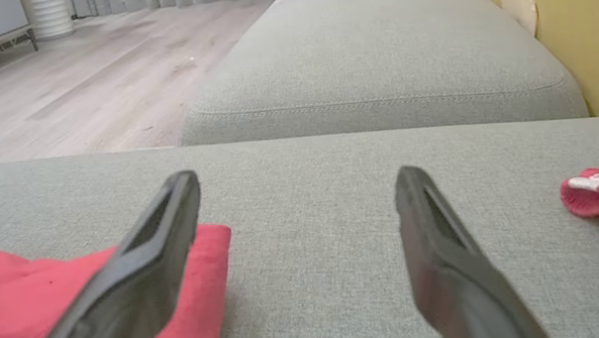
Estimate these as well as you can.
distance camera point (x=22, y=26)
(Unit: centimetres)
285.7cm
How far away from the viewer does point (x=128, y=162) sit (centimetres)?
46.4cm
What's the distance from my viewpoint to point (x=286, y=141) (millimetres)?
469mm
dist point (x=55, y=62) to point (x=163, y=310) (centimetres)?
289.4cm
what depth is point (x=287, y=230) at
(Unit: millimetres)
312mm
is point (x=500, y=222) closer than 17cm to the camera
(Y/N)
N
